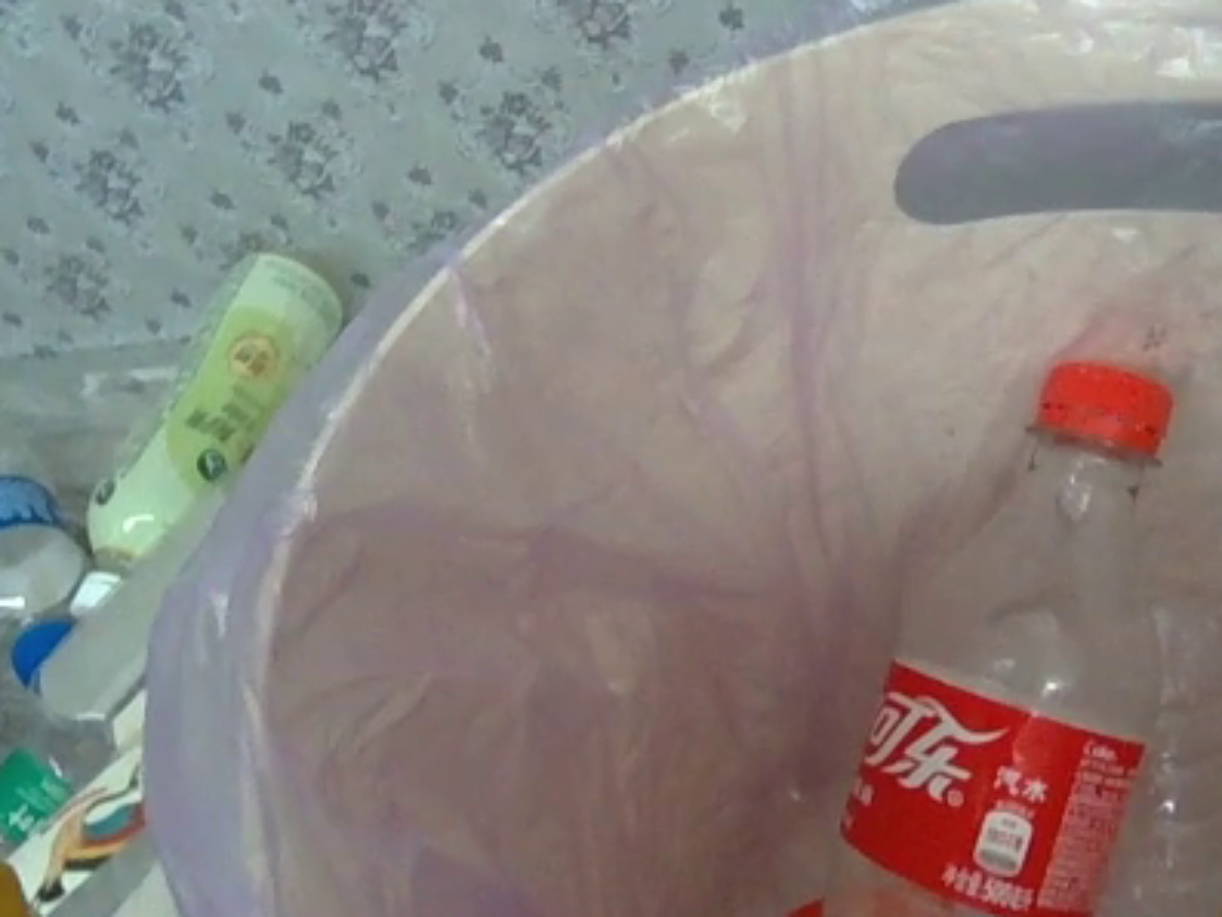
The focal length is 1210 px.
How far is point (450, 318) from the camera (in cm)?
22.7
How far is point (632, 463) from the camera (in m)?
0.279
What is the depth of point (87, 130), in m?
0.631
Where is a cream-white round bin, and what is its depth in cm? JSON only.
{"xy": [552, 521], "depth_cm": 26.2}
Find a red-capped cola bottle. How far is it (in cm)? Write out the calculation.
Pixel: (998, 783)
Edges: (862, 758), (1115, 835)
Size in pixels = sqrt((1115 - 862)^2 + (835 - 758)^2) = 264 px
True size ≈ 5.8 cm
Depth = focal length * true size / size in pixels = 1210 * 5.8 / 264 = 26.6 cm
